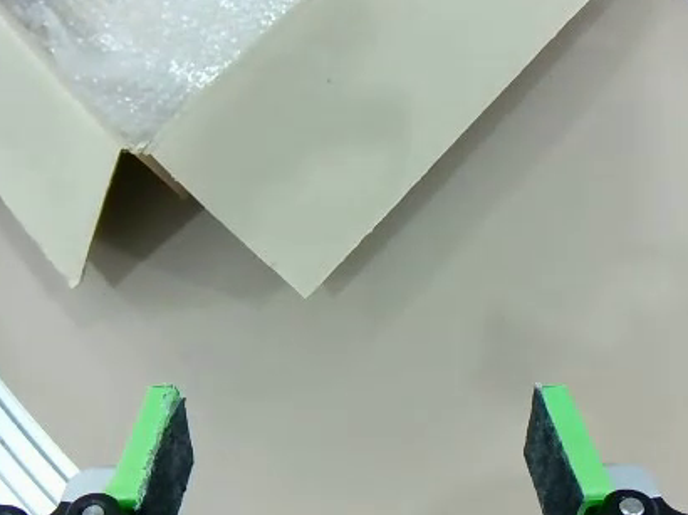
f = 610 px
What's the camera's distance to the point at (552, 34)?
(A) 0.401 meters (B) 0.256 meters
(A)
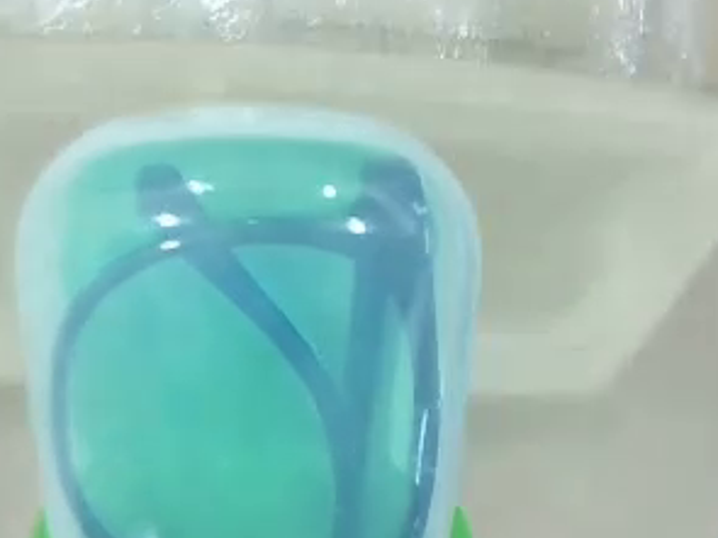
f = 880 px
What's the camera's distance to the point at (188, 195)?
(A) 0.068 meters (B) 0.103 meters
(B)
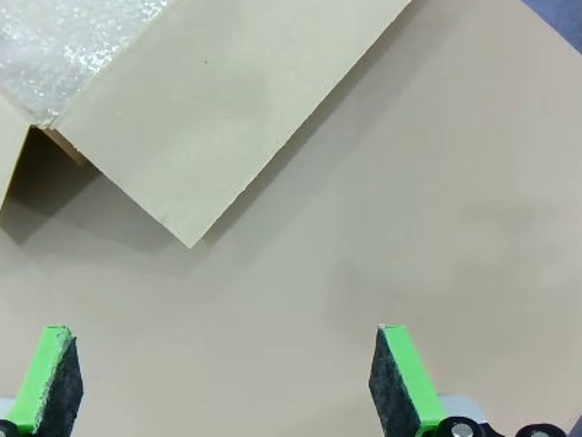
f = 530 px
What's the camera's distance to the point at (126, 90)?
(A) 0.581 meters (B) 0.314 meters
(B)
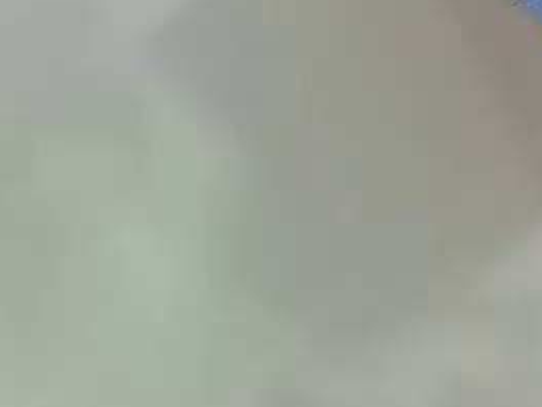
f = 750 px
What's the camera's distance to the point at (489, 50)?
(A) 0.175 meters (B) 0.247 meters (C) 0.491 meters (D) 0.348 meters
(C)
